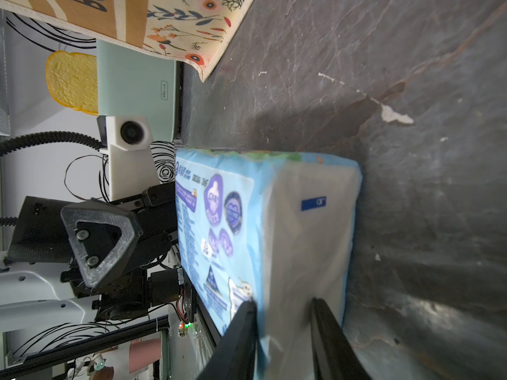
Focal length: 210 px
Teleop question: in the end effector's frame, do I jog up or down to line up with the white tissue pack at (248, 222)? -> Go up.
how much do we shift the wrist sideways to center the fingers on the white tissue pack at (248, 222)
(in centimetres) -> Best guess: 1.4 centimetres left.
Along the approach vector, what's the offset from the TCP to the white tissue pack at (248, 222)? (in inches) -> 0.2 inches in the pointing direction.
